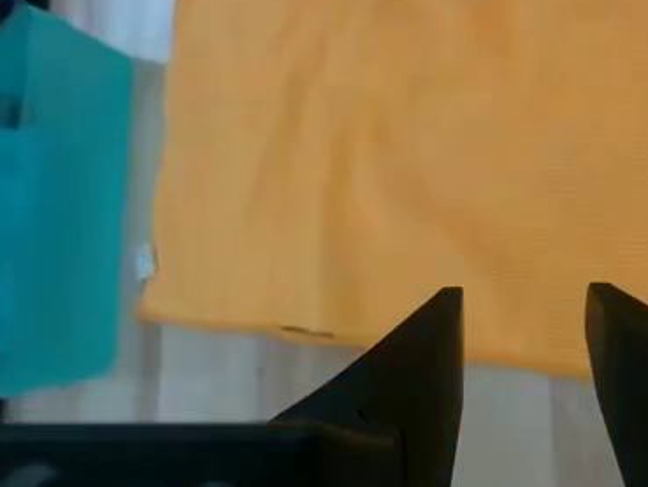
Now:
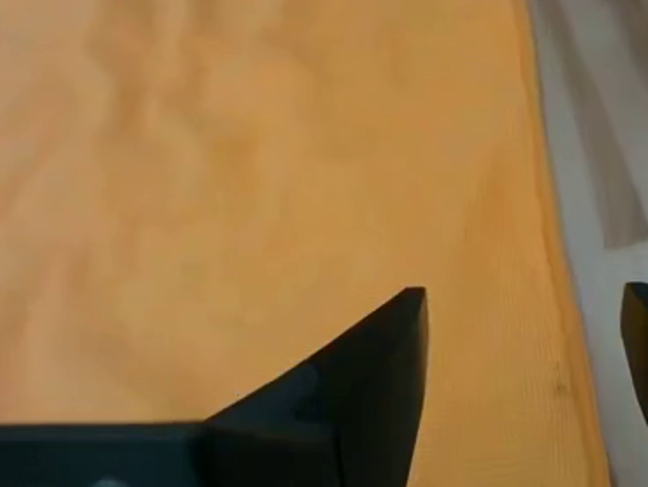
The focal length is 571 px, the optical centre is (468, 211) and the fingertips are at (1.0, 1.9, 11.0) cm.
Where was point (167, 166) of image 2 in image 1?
[435, 29]
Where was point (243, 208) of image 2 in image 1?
[505, 67]
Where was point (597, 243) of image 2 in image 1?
out of view
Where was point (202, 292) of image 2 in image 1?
[480, 144]
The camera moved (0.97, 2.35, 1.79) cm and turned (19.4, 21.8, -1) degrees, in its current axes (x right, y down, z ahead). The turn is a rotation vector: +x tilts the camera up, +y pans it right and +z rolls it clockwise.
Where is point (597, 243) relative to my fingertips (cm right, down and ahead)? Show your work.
In image 1: out of view, so can't triangulate
Estimated depth ≈ 18.1 cm
Right of the camera = (x - centre x) × depth / focal length = (597 - 468) × 18.1 / 571 = 4.1 cm
Down from the camera = (y - centre y) × depth / focal length = (243 - 211) × 18.1 / 571 = 1.0 cm
From the fingertips = (right, down, depth) - fingertips = (4.1, 1.0, 18.1) - (1.0, 1.9, 11.0) = (3.1, -0.9, 7.1) cm
Between the fingers? no
